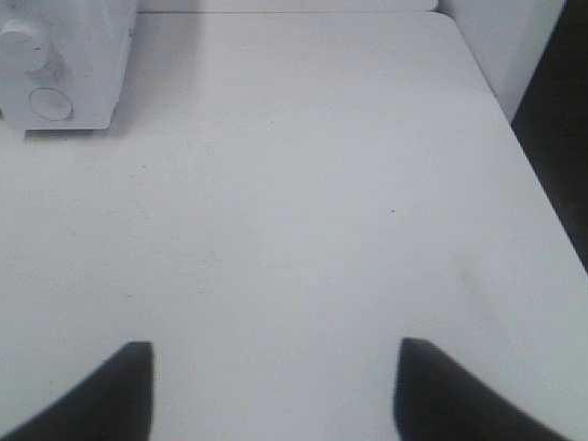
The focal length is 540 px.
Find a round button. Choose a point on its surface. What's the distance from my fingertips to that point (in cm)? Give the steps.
Where the fingertips would meet: at (275, 379), depth ≈ 12.0 cm
Round button: at (50, 103), depth ≈ 48.8 cm
Forward = object depth − fingertip depth = 48.8 − 12.0 = 36.8 cm
Right of the fingertips ≈ -20.1 cm
Down from the fingertips ≈ -15.3 cm
Total distance = √(forward² + right² + down²) = √(36.8² + (-20.1)² + (-15.3)²) = 44.6 cm
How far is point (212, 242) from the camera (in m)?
0.455
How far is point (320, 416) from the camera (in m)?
0.362
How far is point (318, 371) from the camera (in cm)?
38.3
